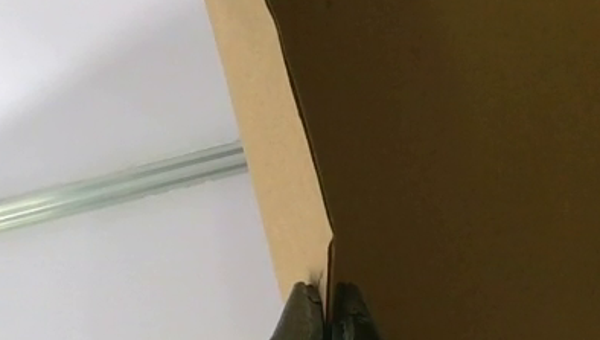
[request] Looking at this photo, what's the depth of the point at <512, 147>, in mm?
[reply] roughly 212 mm
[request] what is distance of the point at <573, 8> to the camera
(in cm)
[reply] roughly 21.0 cm
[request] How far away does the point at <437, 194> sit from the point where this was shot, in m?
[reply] roughly 0.212 m
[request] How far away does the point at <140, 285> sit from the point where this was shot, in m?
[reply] roughly 0.799 m
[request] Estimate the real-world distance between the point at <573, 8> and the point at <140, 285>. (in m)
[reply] roughly 0.679 m
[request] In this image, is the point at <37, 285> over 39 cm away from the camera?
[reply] yep
